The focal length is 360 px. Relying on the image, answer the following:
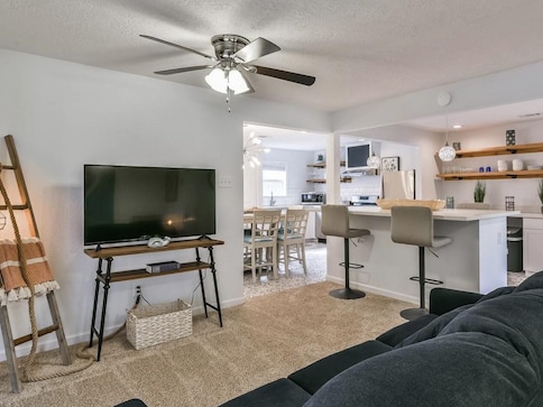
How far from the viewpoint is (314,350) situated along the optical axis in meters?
2.78

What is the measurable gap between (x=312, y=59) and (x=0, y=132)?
243 cm

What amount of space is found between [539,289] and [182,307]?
2906 millimetres

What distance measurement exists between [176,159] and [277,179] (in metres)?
5.46

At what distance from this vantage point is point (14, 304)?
9.66ft

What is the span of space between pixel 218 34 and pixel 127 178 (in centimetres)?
143

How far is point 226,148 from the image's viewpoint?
12.9 feet

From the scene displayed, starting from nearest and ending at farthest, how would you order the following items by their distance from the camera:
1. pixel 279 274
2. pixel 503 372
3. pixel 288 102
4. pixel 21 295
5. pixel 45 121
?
pixel 503 372 → pixel 21 295 → pixel 45 121 → pixel 288 102 → pixel 279 274

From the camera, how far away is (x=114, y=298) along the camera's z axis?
335cm

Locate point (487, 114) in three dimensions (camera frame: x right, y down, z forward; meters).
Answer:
(3.12, -1.28, 4.92)

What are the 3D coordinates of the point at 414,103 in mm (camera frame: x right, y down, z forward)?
(1562, -1089, 3787)

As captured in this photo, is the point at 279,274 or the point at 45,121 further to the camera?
the point at 279,274

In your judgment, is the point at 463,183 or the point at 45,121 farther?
the point at 463,183

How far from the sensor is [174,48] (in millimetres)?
2728

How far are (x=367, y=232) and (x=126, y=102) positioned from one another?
2847 mm

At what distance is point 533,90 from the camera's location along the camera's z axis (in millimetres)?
2849

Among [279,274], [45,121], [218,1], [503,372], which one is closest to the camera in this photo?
[503,372]

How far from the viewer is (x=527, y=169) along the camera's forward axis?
5330mm

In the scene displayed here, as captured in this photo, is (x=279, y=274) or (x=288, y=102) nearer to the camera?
(x=288, y=102)

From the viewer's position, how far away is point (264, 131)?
6.54 meters

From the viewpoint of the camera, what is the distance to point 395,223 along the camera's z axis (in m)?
3.50

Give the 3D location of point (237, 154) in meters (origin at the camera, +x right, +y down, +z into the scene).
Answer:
(-0.36, -0.54, 3.99)

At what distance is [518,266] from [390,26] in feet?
14.8
